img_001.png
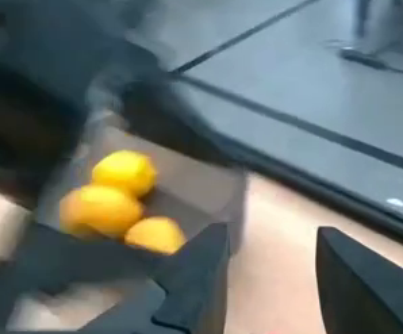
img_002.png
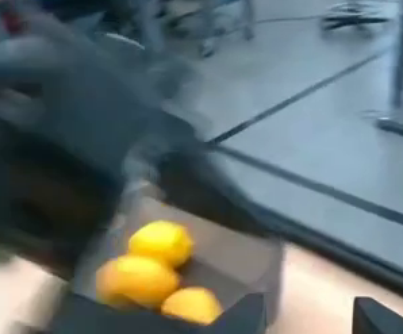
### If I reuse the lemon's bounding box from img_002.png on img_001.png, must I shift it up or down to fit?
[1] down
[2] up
2

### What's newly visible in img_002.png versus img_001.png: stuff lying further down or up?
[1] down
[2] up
2

